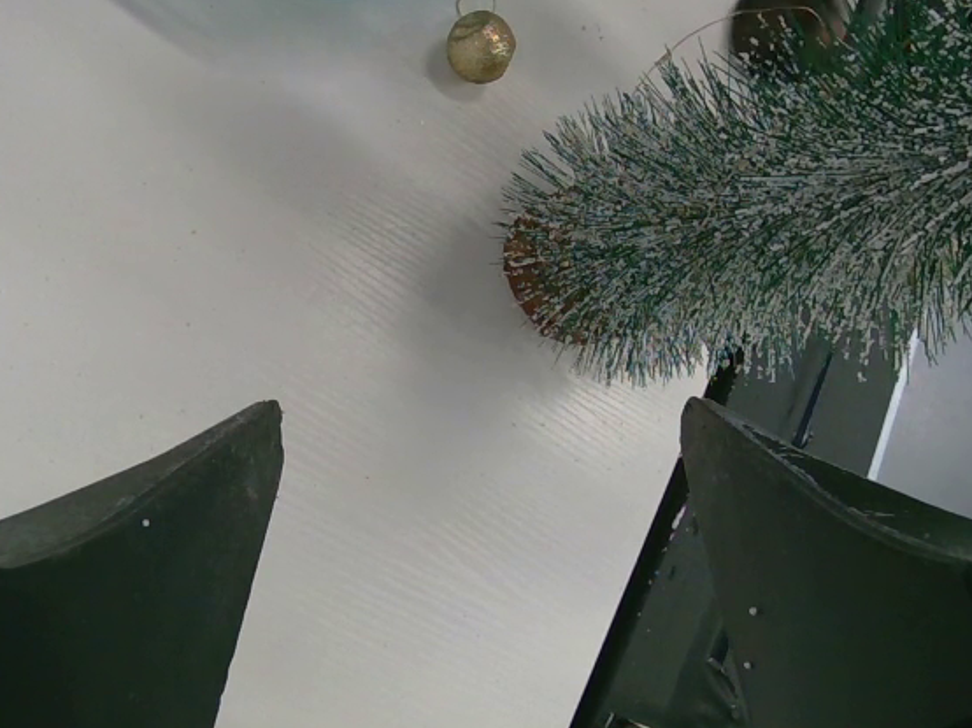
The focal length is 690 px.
left or right of the gripper, the tree at (846, 193)? Tell me briefly. right
What distance along the pointing axis separates the jaws from the small glittery gold ball at (479, 41)? Tell me briefly. Approx. 26.9 cm.
If the gripper moves 3.3 cm in the direction it points, is it still short of the tree at (846, 193), or not? Write 1 for yes and 0 for no. 1
